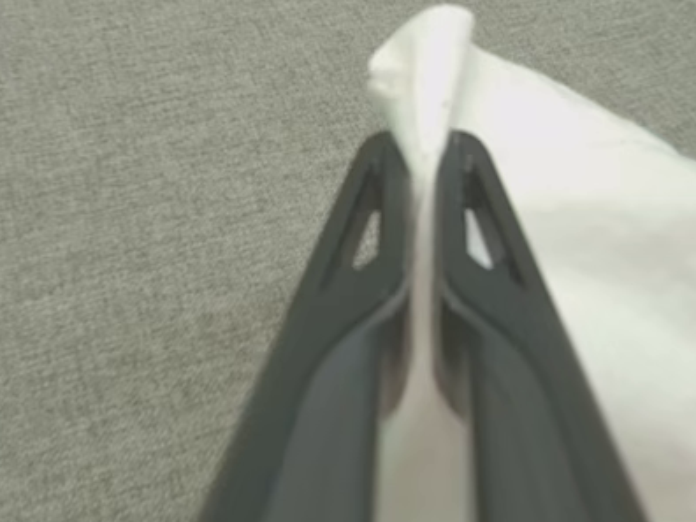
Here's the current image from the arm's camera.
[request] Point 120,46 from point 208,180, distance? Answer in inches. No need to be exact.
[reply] roughly 2 inches
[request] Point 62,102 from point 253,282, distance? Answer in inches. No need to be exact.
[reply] roughly 3 inches
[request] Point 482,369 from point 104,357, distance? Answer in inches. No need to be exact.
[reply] roughly 4 inches
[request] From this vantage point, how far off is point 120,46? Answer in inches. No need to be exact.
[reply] About 9 inches.
